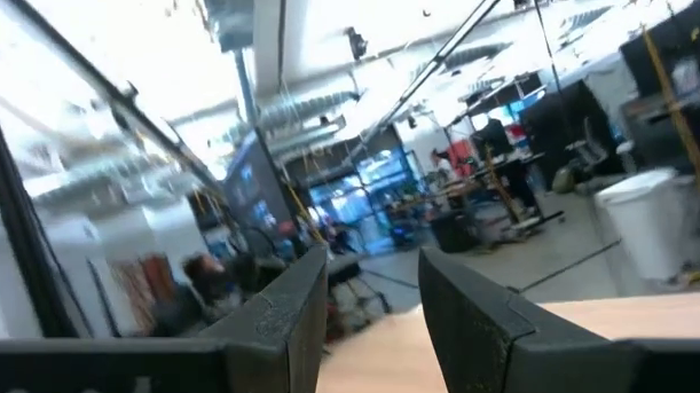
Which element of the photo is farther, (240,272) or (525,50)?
(525,50)

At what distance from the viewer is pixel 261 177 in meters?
1.206

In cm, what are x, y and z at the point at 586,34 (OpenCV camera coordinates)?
(302.2, -206.8, 477.9)

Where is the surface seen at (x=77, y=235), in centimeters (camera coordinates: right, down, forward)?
(-293.9, 42.0, 390.5)

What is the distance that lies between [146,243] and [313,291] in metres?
4.698

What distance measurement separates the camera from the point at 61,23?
2.674m

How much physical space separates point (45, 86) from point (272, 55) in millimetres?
1896

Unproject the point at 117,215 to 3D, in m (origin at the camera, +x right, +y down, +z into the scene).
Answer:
(-2.604, 0.219, 4.076)

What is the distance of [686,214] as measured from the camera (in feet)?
7.740

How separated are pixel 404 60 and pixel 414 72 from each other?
339mm

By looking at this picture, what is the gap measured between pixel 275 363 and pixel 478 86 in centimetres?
560.3

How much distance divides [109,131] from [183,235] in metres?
1.398

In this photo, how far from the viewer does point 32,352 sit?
3.3 cm

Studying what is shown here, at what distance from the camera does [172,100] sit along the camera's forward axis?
12.391ft

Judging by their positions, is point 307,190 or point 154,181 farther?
point 307,190

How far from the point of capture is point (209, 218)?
14.606ft

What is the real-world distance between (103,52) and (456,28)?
136.55 inches

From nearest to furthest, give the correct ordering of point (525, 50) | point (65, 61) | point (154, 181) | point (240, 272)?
point (240, 272), point (65, 61), point (154, 181), point (525, 50)

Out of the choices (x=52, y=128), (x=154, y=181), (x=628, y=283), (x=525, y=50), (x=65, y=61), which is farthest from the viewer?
(x=525, y=50)

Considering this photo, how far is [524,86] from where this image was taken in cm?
507.7

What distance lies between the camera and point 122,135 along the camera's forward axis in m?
3.899

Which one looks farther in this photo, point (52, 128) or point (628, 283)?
point (52, 128)

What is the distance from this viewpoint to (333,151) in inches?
209.72
